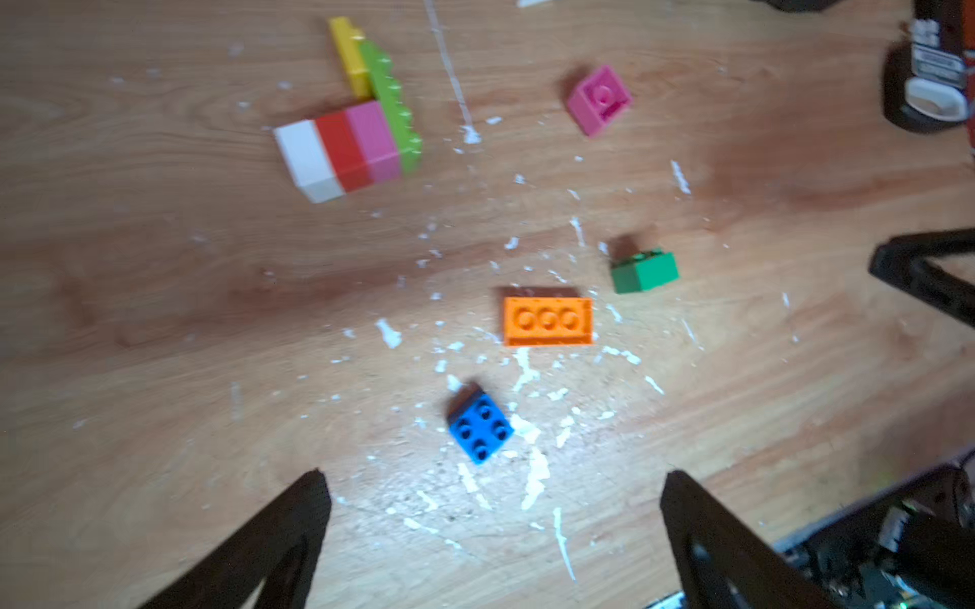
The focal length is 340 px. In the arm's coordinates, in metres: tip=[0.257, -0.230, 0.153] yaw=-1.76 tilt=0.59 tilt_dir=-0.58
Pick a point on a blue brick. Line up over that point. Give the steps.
Blue brick: at (480, 429)
Spot straight below the gripper: (442, 391)
Gap right in the picture ≈ 0.021 m
Gap up in the picture ≈ -0.019 m
Picture right, in the arm's axes = (cos(yaw), sin(yaw)) = (cos(-1.76), sin(-1.76)) = (-0.188, -0.982)
Picture up, in the arm's axes = (-sin(yaw), cos(yaw)) = (0.982, -0.188)
Move = gap right · picture right + gap up · picture up = 0.021 · (-0.188, -0.982) + (-0.019) · (0.982, -0.188) = (-0.023, -0.017) m
Target = tip + move = (0.257, -0.230) + (-0.023, -0.017) = (0.234, -0.247) m
Distance to move = √((-0.023)² + (-0.017)²) = 0.029 m
Lined up already (within 0.02 m)? 0.029 ≥ 0.02, so no
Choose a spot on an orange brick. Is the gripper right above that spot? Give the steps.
Orange brick: at (547, 321)
Spot straight below the gripper: (442, 391)
Gap right in the picture ≈ 0.071 m
Gap up in the picture ≈ 0.043 m
Picture right, in the arm's axes = (cos(yaw), sin(yaw)) = (cos(-1.76), sin(-1.76)) = (-0.188, -0.982)
Picture up, in the arm's axes = (-sin(yaw), cos(yaw)) = (0.982, -0.188)
Move = gap right · picture right + gap up · picture up = 0.071 · (-0.188, -0.982) + 0.043 · (0.982, -0.188) = (0.029, -0.078) m
Target = tip + move = (0.257, -0.230) + (0.029, -0.078) = (0.286, -0.308) m
Distance to move = √(0.029² + (-0.078)²) = 0.083 m
Lined up (within 0.02 m)? 0.083 ≥ 0.02, so no
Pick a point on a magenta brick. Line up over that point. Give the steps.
Magenta brick: at (597, 100)
Spot straight below the gripper: (442, 391)
Gap right in the picture ≈ 0.105 m
Gap up in the picture ≈ 0.189 m
Picture right, in the arm's axes = (cos(yaw), sin(yaw)) = (cos(-1.76), sin(-1.76)) = (-0.188, -0.982)
Picture up, in the arm's axes = (-sin(yaw), cos(yaw)) = (0.982, -0.188)
Move = gap right · picture right + gap up · picture up = 0.105 · (-0.188, -0.982) + 0.189 · (0.982, -0.188) = (0.166, -0.139) m
Target = tip + move = (0.257, -0.230) + (0.166, -0.139) = (0.423, -0.369) m
Distance to move = √(0.166² + (-0.139)²) = 0.217 m
Lined up already (within 0.02 m)? 0.217 ≥ 0.02, so no
